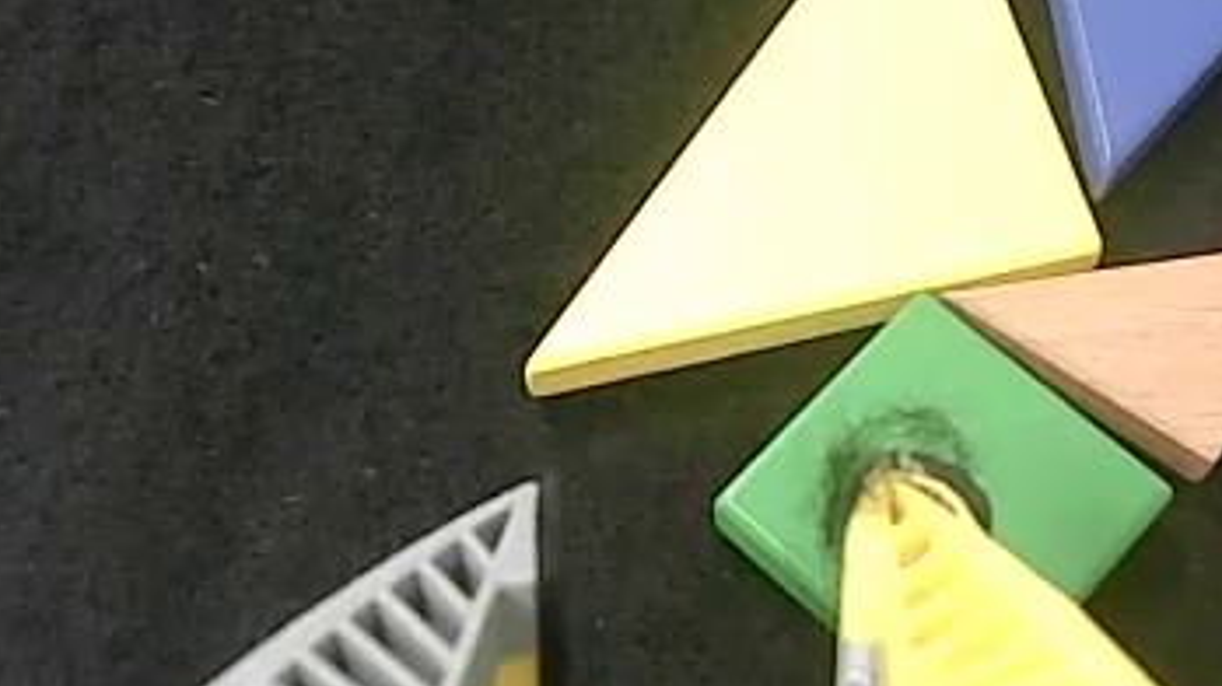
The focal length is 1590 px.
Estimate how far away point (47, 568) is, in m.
0.179
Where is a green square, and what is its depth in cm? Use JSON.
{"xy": [933, 386], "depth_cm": 17.2}
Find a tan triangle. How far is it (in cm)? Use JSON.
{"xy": [1167, 351], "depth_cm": 17.7}
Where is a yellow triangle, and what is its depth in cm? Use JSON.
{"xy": [877, 166], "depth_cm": 18.7}
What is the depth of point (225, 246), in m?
0.196
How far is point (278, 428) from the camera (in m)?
0.184
